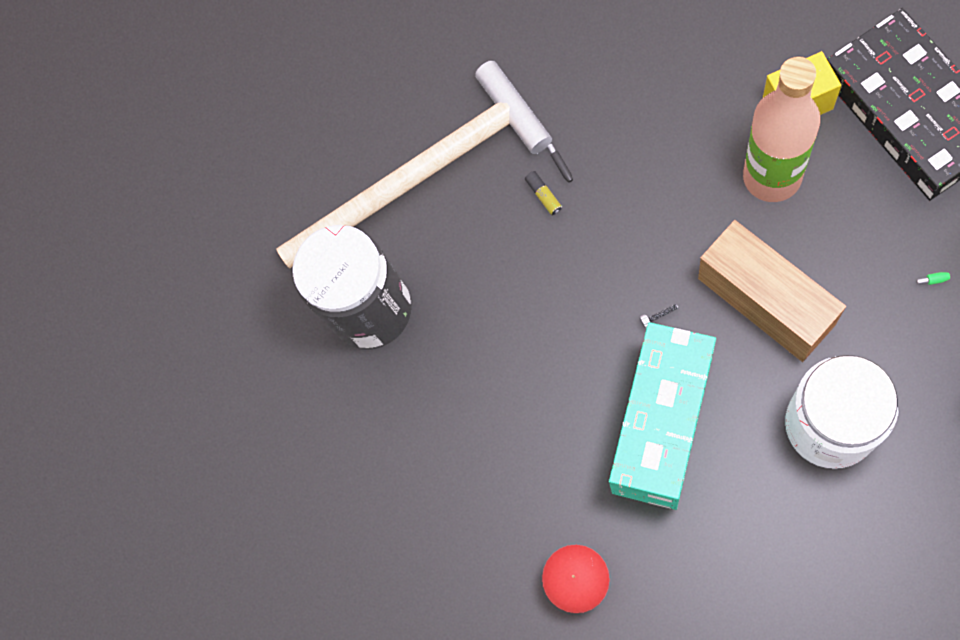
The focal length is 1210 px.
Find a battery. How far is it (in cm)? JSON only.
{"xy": [543, 193], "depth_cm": 126.8}
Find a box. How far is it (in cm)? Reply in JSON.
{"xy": [662, 415], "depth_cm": 111.4}
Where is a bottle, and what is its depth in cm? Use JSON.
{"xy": [783, 134], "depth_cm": 110.0}
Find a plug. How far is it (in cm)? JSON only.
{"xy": [934, 278], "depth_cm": 119.2}
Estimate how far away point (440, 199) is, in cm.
129.7
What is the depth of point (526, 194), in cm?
128.5
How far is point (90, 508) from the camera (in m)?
1.261
